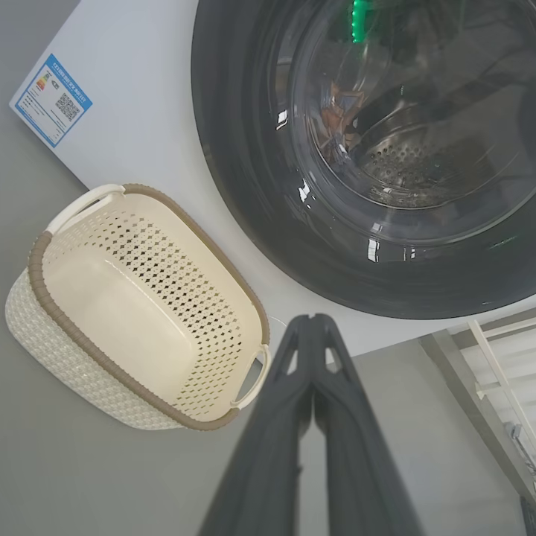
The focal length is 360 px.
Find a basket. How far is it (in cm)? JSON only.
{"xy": [135, 315], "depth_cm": 52.4}
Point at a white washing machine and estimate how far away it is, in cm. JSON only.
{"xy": [218, 95], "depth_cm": 37.4}
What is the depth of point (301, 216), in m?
0.442
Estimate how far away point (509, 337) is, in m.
1.615
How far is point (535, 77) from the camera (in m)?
0.354
